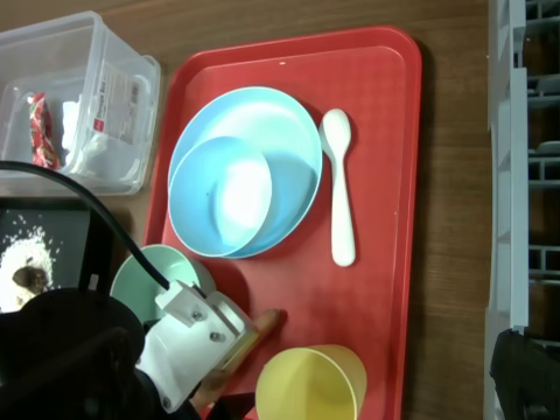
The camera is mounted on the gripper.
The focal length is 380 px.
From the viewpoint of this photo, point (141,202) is 48.2 centimetres away.
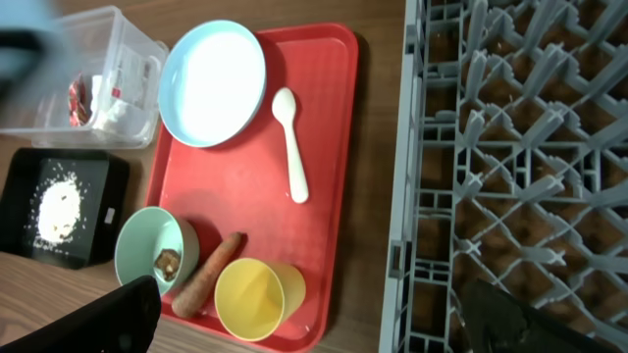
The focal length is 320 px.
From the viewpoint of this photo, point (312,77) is 41.9 centimetres away.
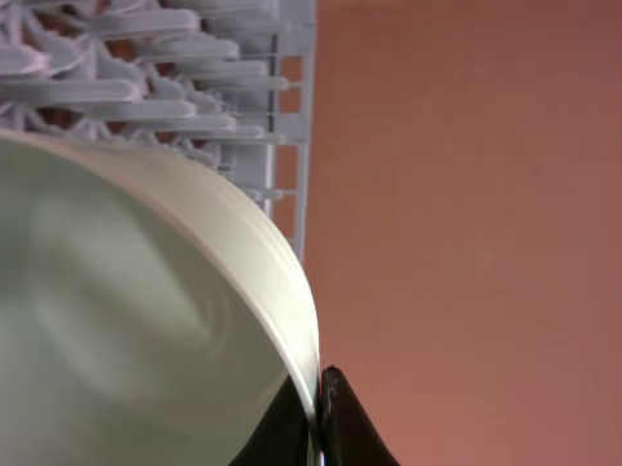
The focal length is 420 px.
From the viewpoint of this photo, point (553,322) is 49.5 centimetres away.
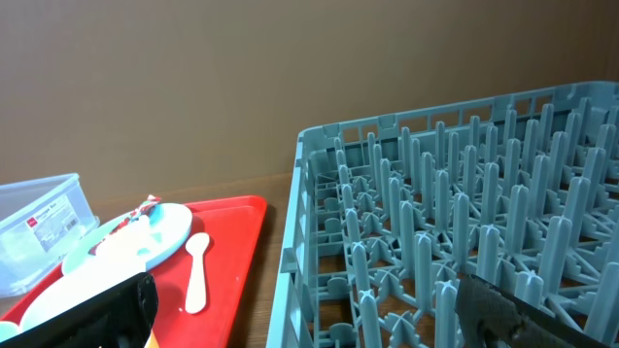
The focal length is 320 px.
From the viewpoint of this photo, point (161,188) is 66.4 centimetres away.
